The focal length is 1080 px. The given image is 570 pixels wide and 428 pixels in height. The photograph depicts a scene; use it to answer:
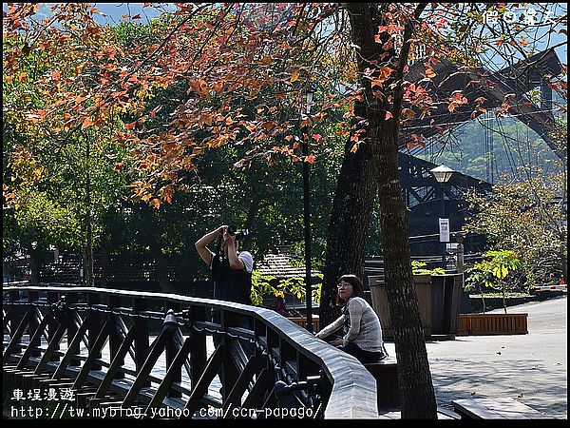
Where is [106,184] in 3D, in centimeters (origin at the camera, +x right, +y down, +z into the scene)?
(-444, -75, 2695)

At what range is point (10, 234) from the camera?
25906 mm

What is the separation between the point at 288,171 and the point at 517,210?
8.59 meters

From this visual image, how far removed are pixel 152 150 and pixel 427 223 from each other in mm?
43258

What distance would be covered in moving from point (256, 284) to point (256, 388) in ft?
58.1

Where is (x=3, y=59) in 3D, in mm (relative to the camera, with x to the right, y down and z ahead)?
(-2658, -1457, 10203)

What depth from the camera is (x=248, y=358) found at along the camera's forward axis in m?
8.09

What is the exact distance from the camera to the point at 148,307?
11836 millimetres

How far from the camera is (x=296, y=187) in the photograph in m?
40.0

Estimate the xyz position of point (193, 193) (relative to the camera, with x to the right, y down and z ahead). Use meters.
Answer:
(-3.38, -0.75, 39.84)

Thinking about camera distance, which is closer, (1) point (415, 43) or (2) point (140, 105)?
(1) point (415, 43)

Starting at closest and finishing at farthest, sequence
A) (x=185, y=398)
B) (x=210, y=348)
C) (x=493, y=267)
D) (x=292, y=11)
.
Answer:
(x=292, y=11)
(x=185, y=398)
(x=210, y=348)
(x=493, y=267)

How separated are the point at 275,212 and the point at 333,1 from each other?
1349 inches

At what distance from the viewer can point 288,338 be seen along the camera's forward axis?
568 centimetres

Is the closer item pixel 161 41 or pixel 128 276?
pixel 161 41

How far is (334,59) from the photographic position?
1157 cm

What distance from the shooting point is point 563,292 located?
138 ft

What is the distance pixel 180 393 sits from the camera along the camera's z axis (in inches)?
410

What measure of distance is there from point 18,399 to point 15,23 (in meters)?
5.81

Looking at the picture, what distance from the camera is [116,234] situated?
3997cm

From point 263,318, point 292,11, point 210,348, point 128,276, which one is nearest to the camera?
point 263,318

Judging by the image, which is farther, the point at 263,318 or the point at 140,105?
the point at 140,105

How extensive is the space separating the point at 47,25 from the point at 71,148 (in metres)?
15.8
